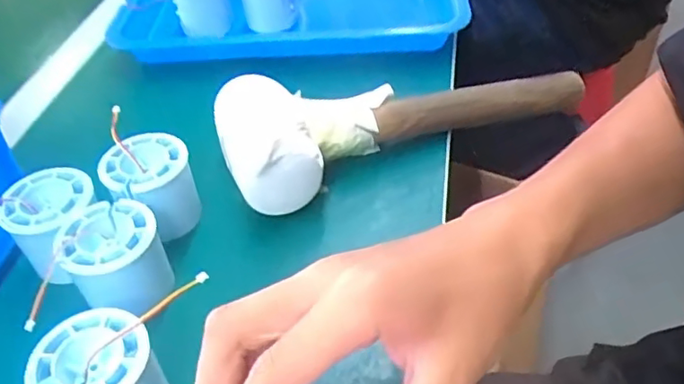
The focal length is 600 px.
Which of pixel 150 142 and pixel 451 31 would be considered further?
pixel 451 31

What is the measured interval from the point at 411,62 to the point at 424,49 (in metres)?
0.021

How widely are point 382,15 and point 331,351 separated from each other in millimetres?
625

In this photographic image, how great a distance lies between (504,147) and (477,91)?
0.380m

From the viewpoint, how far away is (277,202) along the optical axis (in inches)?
15.29

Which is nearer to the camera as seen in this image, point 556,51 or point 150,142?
point 150,142

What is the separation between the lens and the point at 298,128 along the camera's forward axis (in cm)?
39.6

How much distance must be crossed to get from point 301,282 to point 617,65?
912 mm

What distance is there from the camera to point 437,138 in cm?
45.6

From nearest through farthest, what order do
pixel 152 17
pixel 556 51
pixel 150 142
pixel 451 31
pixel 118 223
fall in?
pixel 118 223
pixel 150 142
pixel 451 31
pixel 152 17
pixel 556 51

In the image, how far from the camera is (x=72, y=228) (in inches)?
13.49

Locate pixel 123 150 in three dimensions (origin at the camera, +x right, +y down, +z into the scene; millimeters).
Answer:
(-142, -27, 388)

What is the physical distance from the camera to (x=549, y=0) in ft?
2.763

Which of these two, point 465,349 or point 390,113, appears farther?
point 390,113

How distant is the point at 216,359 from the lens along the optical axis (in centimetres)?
23.7

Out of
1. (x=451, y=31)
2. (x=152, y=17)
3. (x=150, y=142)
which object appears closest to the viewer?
(x=150, y=142)

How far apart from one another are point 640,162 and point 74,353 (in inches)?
11.97

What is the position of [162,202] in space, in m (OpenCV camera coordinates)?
(-0.113, 0.007, 0.377)

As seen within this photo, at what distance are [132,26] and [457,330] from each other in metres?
0.447

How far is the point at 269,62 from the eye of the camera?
1.863ft

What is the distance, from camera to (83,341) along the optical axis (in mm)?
291

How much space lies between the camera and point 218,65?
564 millimetres

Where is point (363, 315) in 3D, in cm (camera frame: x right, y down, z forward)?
(0.8, 4.5, 21.6)
